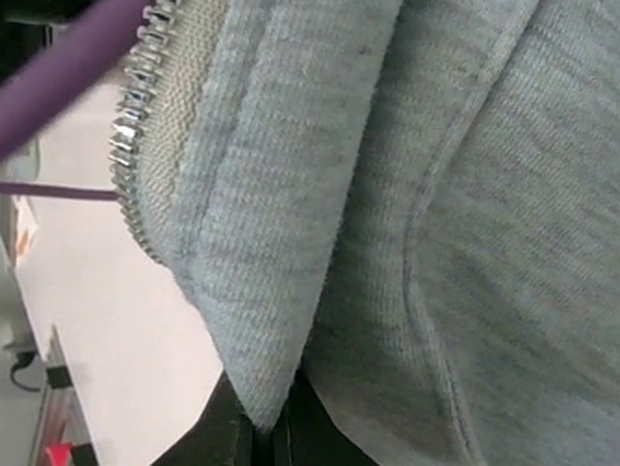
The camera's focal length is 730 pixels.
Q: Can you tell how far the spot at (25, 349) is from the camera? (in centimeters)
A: Approximately 133.9 cm.
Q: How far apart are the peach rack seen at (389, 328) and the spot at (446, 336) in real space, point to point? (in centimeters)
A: No peach rack in view, so I can't say.
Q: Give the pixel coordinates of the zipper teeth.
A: (158, 60)
